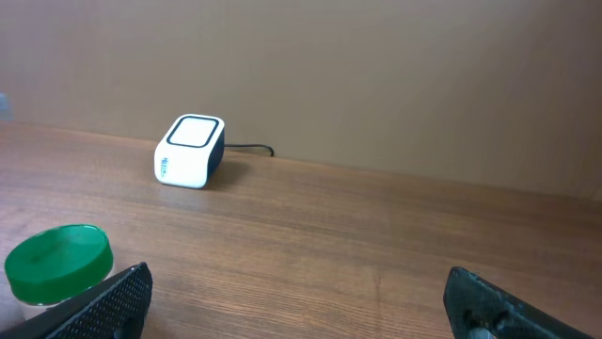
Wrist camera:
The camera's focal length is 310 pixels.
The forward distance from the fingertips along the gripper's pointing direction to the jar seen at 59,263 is 0.10 m.
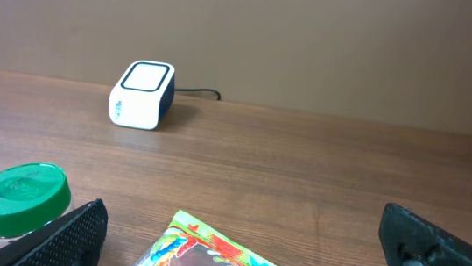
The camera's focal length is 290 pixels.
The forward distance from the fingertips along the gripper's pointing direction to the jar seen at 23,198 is 0.10 m.
